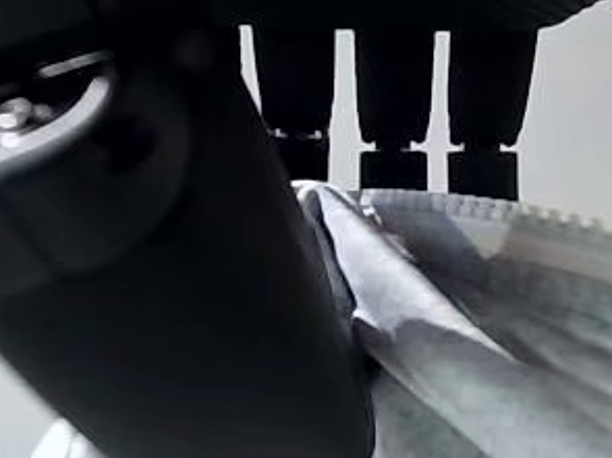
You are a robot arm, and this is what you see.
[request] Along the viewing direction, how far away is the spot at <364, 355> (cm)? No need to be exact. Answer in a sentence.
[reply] I'd estimate 10 centimeters.
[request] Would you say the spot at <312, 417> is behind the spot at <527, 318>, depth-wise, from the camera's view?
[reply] No
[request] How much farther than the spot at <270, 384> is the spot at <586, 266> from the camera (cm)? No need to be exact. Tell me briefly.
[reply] 3 centimeters, approximately.
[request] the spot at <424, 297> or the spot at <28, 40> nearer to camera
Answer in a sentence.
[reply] The spot at <28, 40> is in front.
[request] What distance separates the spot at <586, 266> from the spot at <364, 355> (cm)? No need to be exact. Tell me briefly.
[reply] Straight line: 4 centimeters.
